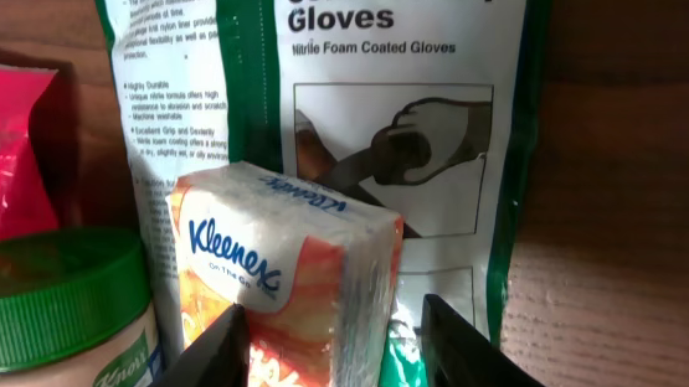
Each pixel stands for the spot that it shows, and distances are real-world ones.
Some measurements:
A straight line from the spot at pixel (452, 41) to the spot at pixel (453, 146) would be 2.4 cm long.
The segment joining the spot at pixel (343, 350) and the spot at pixel (99, 113) has a length of 13.2 cm.
From the lens, the spot at pixel (343, 350) is about 8.6 cm away.
Judging by eye, the spot at pixel (99, 113) is 15.1 cm from the camera.
The camera's distance to the spot at pixel (453, 146) comes out to 9.7 cm.
The spot at pixel (358, 335) lies at a distance from the spot at pixel (482, 14) of about 7.6 cm.
Along the camera's viewing axis, the spot at pixel (452, 41) is 9.1 cm out.
The depth at the spot at pixel (386, 295) is 10.1 cm.
